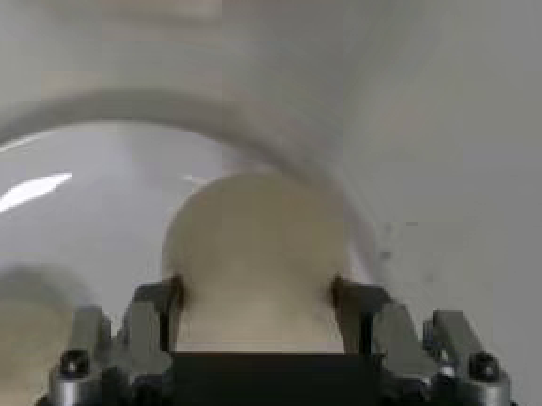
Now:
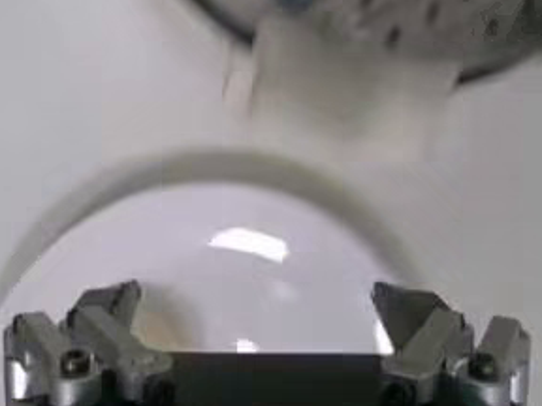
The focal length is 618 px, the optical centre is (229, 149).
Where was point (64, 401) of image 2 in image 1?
on the gripper
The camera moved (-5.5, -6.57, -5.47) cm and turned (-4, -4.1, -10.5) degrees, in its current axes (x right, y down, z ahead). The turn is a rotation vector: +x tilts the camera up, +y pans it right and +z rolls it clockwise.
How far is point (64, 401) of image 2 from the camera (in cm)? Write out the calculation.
In image 1: it moves with the camera, so can't triangulate
Depth by eye ~ 13.9 cm
